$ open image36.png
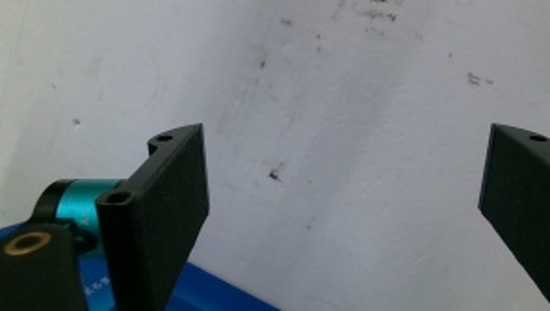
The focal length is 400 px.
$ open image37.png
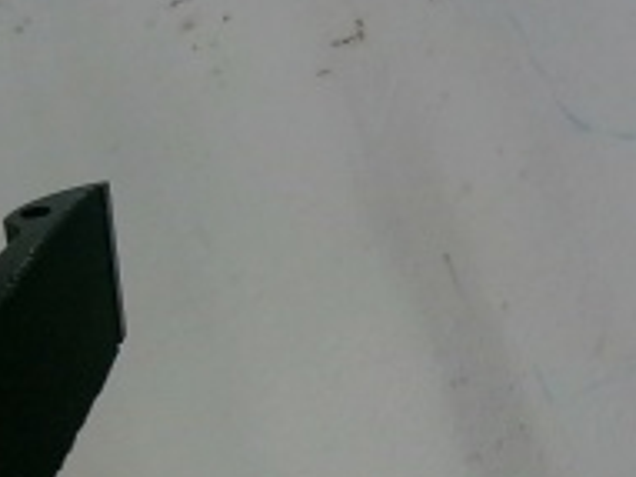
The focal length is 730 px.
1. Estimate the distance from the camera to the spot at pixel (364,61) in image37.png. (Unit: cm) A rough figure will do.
28
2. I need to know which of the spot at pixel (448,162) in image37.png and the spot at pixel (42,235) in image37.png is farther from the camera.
spot at pixel (448,162) in image37.png
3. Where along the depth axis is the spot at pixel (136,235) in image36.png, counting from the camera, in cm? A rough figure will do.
7
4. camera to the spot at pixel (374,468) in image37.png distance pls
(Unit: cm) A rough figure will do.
27
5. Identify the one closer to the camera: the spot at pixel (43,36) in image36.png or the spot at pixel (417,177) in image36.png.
spot at pixel (417,177) in image36.png
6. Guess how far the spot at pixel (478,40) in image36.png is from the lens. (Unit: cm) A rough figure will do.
24
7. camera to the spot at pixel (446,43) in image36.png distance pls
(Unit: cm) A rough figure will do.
24
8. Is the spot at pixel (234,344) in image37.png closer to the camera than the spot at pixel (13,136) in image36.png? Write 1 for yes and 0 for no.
1
